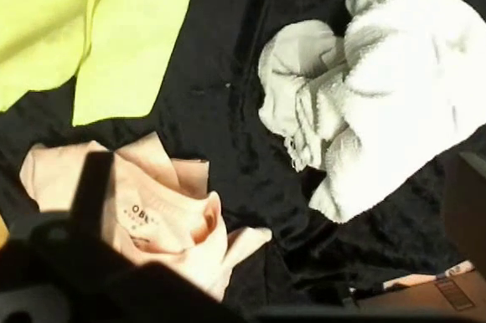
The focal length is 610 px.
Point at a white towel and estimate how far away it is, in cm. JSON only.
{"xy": [385, 92], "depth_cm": 49.3}
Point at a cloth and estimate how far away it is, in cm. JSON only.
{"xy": [46, 19], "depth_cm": 52.4}
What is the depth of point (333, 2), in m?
0.579
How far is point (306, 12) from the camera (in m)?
0.579
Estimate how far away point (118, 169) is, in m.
0.587
